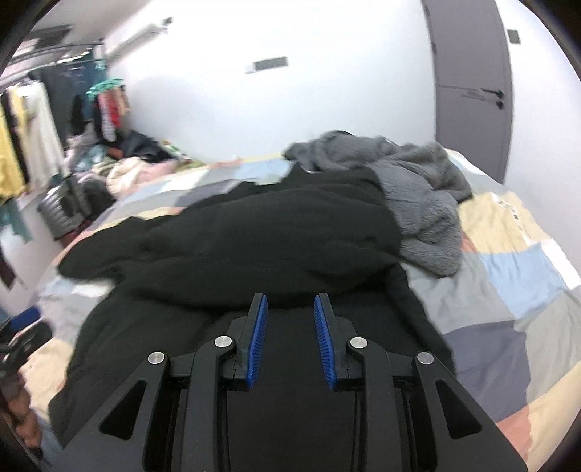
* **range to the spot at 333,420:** 137 mm
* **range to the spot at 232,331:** 87 mm
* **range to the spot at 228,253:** 263 mm
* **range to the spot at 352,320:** 226 mm
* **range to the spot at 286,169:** 745 mm
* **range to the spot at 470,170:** 577 mm
